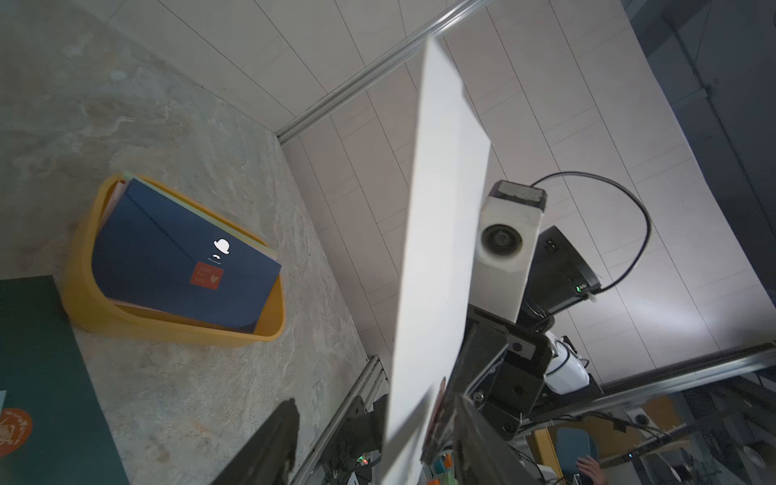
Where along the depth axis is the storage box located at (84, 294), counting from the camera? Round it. 23 centimeters
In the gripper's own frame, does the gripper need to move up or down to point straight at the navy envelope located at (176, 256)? down
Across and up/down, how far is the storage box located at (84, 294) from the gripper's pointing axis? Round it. left: 25 centimeters and down: 4 centimeters
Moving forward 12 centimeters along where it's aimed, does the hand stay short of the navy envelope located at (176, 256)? yes
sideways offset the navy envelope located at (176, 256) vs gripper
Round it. left: 23 centimeters
